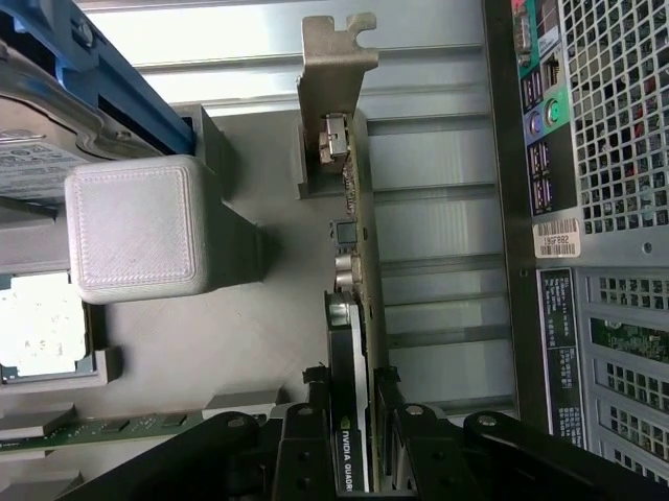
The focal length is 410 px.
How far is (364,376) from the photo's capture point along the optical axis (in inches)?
5.57

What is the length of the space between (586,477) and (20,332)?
0.777ft

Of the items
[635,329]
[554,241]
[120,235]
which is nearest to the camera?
[120,235]

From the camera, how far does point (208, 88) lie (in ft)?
0.752

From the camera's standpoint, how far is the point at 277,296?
223mm

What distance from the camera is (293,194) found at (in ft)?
0.737

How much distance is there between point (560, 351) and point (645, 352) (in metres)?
0.045

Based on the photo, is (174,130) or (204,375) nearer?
(174,130)

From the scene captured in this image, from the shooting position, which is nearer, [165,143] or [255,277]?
[165,143]

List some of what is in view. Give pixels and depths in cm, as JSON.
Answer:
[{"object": "gpu", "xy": [352, 262], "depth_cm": 15.4}]

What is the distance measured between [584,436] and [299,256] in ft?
0.576

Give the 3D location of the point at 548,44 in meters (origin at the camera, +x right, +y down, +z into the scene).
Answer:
(0.099, -0.097, 0.187)

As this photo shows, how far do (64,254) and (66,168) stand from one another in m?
0.086

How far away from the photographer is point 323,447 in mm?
86

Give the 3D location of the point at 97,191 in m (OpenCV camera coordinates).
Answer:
(-0.047, -0.013, 0.081)

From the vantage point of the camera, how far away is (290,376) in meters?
0.222

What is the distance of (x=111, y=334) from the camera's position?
8.58 inches

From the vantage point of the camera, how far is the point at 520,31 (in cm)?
20.6
